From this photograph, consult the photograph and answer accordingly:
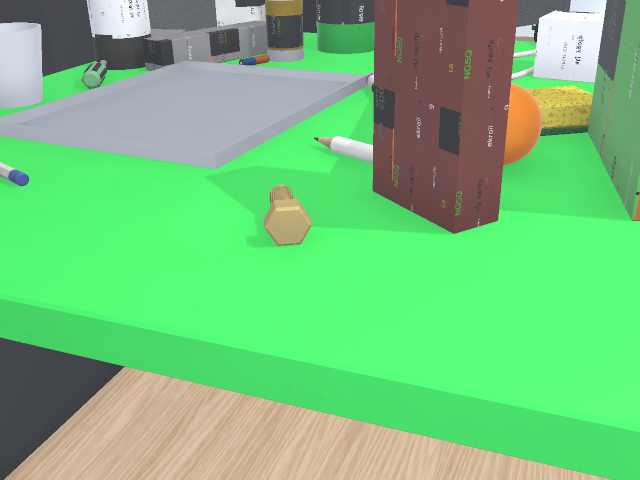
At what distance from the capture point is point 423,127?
0.435 meters

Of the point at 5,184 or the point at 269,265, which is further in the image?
the point at 5,184

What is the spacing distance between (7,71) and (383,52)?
459 millimetres

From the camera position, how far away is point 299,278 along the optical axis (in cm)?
38.7

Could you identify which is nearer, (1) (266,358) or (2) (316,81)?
(1) (266,358)

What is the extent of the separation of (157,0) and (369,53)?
121.87 inches

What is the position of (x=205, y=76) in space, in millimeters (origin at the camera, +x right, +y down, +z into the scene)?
(-140, -200, 857)

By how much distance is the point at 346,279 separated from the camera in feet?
1.263

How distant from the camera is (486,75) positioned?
401 mm

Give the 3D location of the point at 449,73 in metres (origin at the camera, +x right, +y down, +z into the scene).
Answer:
(0.074, -0.096, 0.403)

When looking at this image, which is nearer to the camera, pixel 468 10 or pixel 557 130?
pixel 468 10

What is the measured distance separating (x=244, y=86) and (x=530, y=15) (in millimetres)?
5165

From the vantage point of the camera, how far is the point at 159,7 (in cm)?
377.4

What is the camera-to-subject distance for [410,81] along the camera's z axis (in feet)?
1.429

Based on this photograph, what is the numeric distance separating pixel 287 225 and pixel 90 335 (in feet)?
0.419

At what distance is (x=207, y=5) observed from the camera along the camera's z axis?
3922 mm

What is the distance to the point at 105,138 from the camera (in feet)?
1.953
